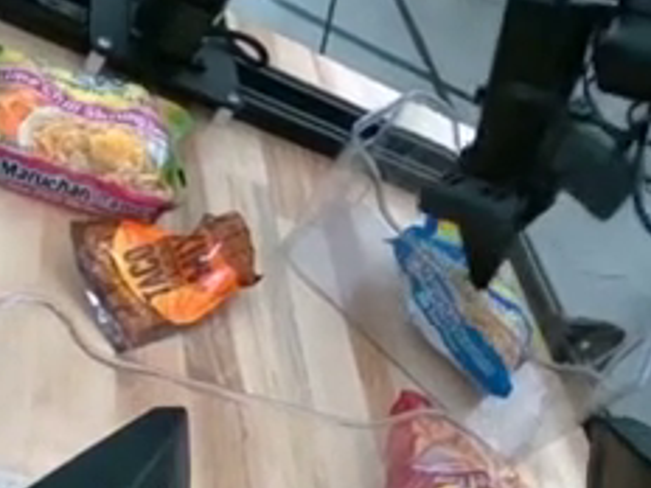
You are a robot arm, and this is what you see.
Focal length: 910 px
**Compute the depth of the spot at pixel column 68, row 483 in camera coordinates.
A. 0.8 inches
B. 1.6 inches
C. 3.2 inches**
C. 3.2 inches

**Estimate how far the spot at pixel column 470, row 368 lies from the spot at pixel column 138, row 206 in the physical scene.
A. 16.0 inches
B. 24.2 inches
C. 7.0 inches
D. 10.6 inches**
D. 10.6 inches

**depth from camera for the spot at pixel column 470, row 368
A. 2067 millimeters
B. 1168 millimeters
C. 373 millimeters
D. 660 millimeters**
D. 660 millimeters

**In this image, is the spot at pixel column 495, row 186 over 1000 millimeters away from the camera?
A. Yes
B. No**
B. No

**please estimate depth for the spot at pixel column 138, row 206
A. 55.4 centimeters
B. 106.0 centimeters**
A. 55.4 centimeters

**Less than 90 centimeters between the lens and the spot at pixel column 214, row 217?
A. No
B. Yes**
B. Yes

